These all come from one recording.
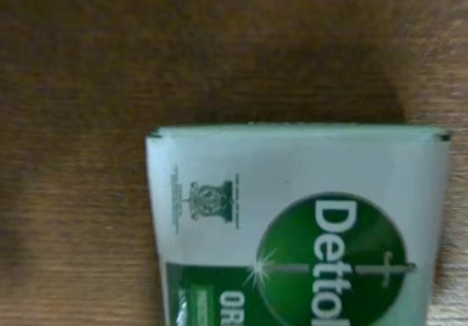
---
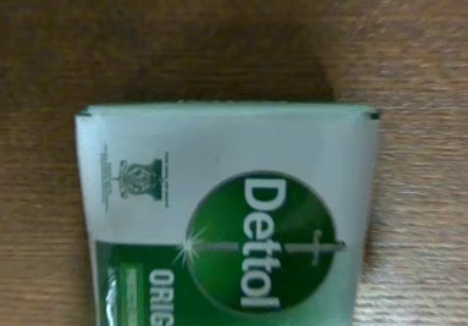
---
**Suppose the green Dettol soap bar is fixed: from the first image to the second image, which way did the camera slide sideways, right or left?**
Right.

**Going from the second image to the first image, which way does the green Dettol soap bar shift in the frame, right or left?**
Right.

